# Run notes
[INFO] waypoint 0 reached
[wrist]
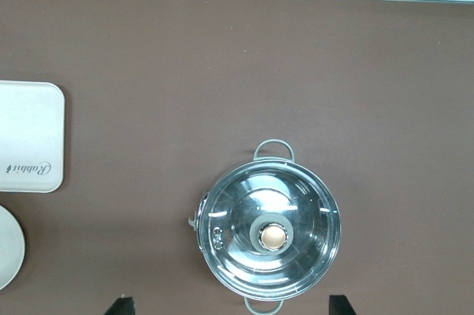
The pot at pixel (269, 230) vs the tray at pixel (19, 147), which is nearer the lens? The pot.
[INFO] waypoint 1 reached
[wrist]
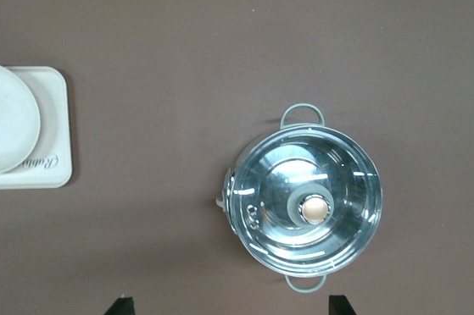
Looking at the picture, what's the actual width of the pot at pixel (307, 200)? 25.0 cm.
